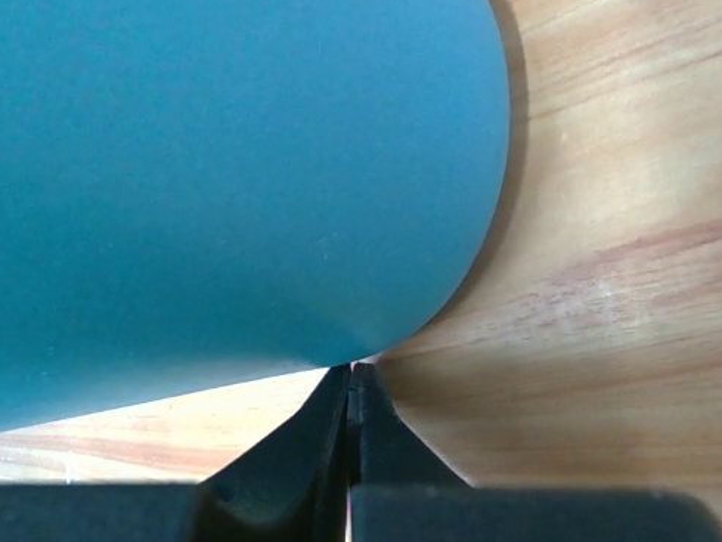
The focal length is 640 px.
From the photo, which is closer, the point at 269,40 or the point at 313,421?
the point at 269,40

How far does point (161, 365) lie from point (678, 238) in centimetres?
8.4

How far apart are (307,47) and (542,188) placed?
55 millimetres

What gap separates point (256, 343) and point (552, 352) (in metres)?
0.055

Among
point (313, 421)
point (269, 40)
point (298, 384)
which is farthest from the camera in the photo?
point (298, 384)

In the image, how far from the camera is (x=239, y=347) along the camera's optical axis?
0.337ft

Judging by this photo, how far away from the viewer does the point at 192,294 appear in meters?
0.086

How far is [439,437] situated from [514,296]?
0.122 feet

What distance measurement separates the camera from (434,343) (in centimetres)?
13.7

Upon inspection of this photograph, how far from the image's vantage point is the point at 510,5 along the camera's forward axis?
121mm

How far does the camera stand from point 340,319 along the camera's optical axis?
11.3cm

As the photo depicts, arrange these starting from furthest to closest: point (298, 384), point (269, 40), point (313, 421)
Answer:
point (298, 384) → point (313, 421) → point (269, 40)

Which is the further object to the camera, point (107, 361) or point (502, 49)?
point (502, 49)

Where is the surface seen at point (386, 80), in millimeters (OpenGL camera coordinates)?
(4, 28, -96)

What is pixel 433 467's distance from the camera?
0.085 metres

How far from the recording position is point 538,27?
11.7 centimetres

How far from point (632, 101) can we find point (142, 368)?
0.090 meters

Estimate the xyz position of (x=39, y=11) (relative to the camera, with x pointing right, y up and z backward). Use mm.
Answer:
(-31, 25, -63)

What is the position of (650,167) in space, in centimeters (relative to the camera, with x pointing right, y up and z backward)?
(4.8, 1.7, -10.5)

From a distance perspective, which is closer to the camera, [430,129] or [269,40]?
[269,40]

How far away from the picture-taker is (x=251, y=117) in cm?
8.1

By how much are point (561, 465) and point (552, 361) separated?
0.020 m

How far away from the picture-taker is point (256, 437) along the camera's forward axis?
0.184 m
